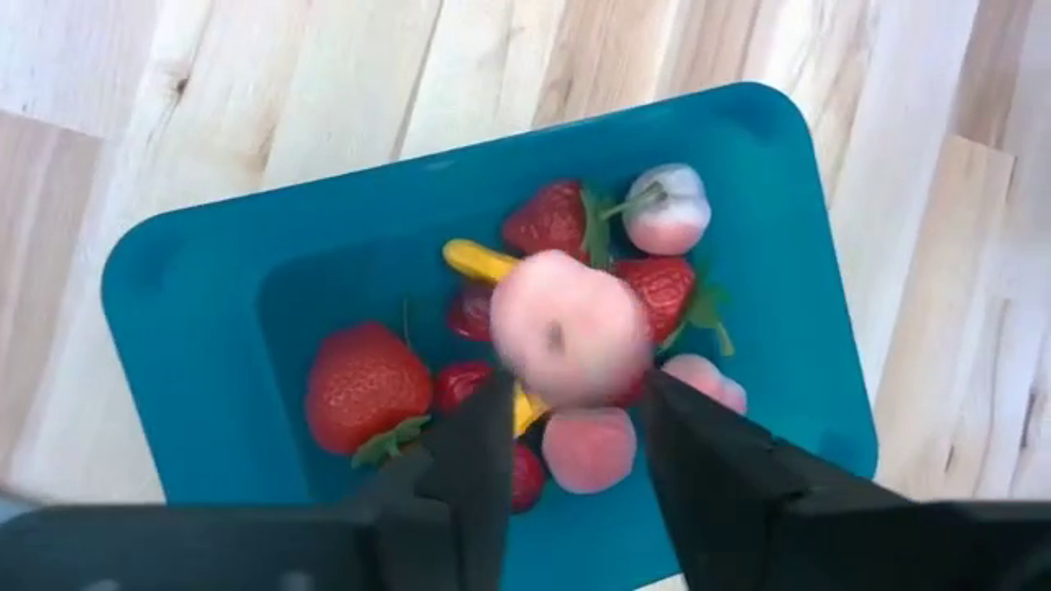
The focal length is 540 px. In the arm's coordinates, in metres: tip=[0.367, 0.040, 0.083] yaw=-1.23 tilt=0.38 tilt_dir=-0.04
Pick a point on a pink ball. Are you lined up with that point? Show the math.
Pink ball: pixel (588, 445)
Spot straight below the gripper: (518, 342)
Gap right in the picture ~ 0.021 m
Gap up in the picture ~ -0.033 m
Picture right, in the arm's axes = (cos(yaw), sin(yaw)) = (cos(-1.23), sin(-1.23)) = (0.334, -0.942)
Picture up, in the arm's axes = (-sin(yaw), cos(yaw)) = (0.942, 0.334)
Move = gap right * picture right + gap up * picture up = 0.021 * (0.334, -0.942) + (-0.033) * (0.942, 0.334) = (-0.024, -0.031) m
New position = tip + move = (0.367, 0.040) + (-0.024, -0.031) = (0.343, 0.009) m
Distance to move = sqrt((-0.024)**2 + (-0.031)**2) = 0.039 m
Lined up (within 0.02 m)? 0.039 >= 0.02, so no
